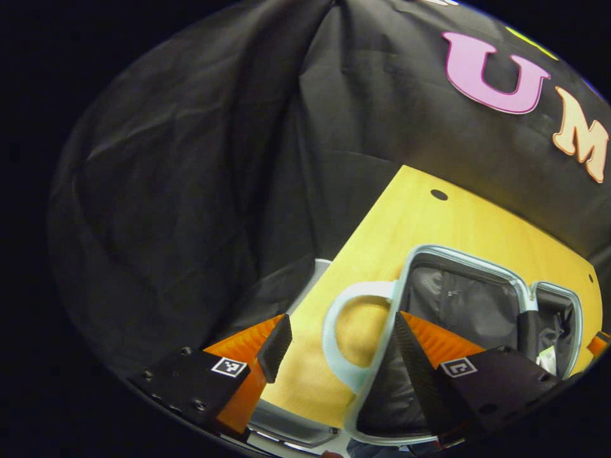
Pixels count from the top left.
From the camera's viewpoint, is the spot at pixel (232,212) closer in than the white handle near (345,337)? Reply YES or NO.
NO
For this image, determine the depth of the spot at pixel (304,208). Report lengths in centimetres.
83.1 cm
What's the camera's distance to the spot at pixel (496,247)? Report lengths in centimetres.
31.4 cm
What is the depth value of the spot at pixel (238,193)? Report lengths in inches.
20.7 in
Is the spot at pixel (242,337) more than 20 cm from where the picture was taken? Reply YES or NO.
NO
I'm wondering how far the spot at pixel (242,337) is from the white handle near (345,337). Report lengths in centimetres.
15.6 cm
